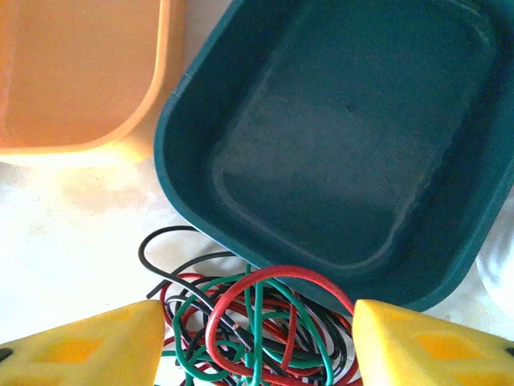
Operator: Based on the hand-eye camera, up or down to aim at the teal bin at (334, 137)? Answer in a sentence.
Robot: In this camera frame, the fingers aim at the teal bin at (334, 137) once they move up.
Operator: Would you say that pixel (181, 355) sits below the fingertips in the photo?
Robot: Yes.
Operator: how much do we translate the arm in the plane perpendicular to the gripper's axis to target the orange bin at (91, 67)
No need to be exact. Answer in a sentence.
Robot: The gripper is lined up with the orange bin at (91, 67) once it moves 12 centimeters left and 6 centimeters up.
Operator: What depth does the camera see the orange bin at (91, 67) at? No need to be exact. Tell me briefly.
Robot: The orange bin at (91, 67) sits 24 centimeters from the camera.
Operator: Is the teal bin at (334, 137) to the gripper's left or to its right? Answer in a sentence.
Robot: Relative to my fingers, the teal bin at (334, 137) is on my right.
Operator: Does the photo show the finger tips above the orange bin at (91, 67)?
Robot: No.
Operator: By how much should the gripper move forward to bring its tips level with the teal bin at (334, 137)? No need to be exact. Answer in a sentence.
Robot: Depth-wise, along the approach, the teal bin at (334, 137) lies in front of the fingers by 14 centimeters.
